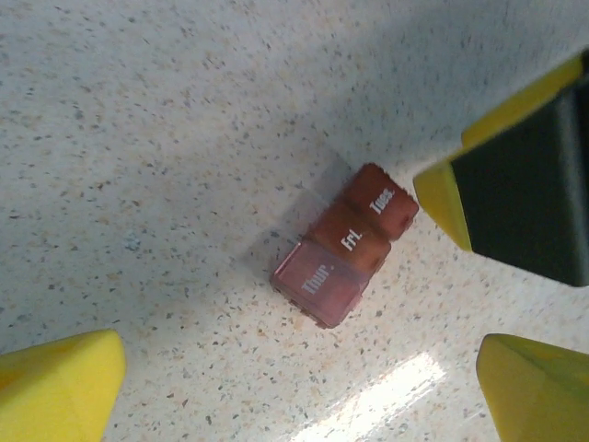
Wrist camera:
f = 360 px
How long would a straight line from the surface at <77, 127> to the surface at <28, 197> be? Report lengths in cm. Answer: 4.2
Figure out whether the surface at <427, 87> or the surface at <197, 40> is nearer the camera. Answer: surface at <197, 40>
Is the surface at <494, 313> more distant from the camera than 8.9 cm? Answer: yes
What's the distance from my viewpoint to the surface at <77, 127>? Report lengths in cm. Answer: 18.1
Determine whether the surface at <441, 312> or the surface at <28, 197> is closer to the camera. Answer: surface at <28, 197>
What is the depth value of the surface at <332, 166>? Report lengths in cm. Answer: 21.2
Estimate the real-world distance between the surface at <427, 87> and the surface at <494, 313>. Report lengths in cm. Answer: 15.2
